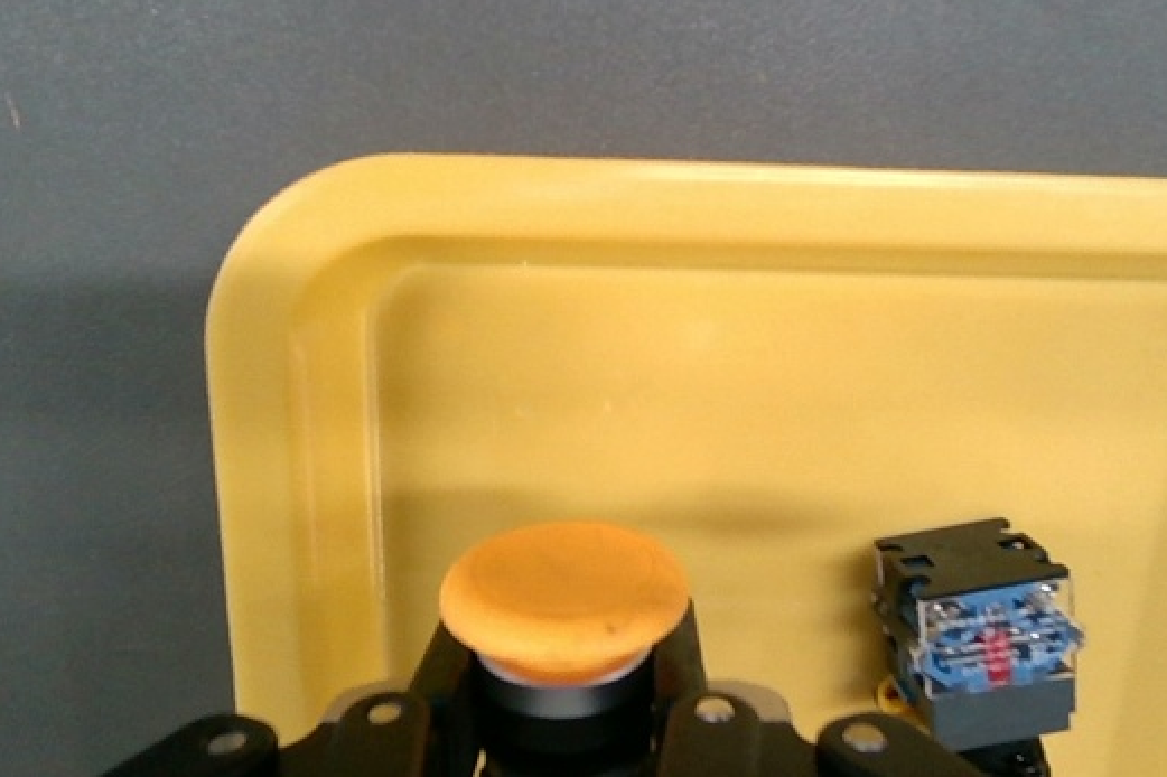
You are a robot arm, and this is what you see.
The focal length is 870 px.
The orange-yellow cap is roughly 3.9 cm across.
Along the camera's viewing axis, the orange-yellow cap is 13.2 cm out.
